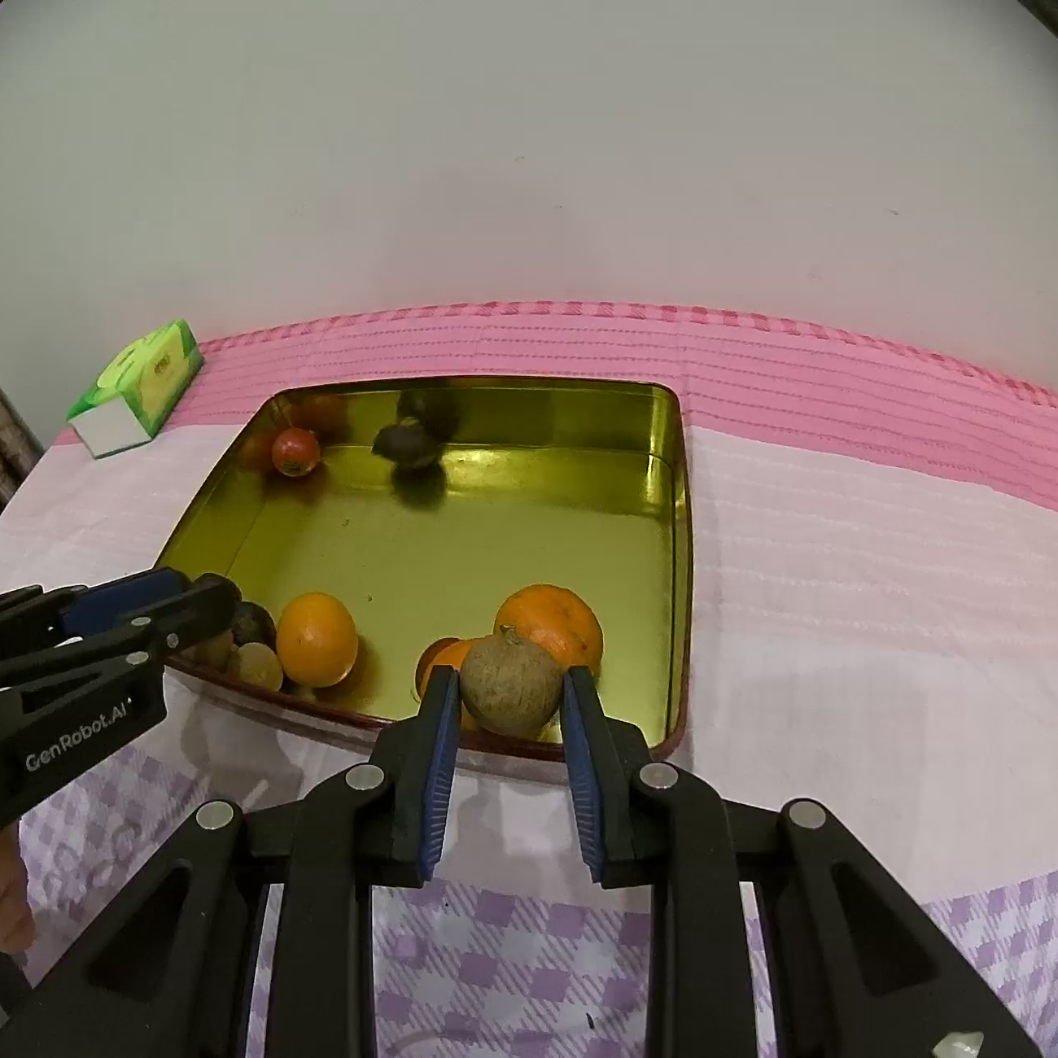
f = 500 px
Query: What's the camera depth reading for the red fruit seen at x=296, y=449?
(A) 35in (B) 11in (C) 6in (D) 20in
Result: B
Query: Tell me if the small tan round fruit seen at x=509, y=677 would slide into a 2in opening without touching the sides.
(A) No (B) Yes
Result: B
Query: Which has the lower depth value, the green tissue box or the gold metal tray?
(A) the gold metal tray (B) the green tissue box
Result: A
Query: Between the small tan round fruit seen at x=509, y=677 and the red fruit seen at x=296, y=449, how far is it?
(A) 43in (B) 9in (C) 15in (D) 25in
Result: B
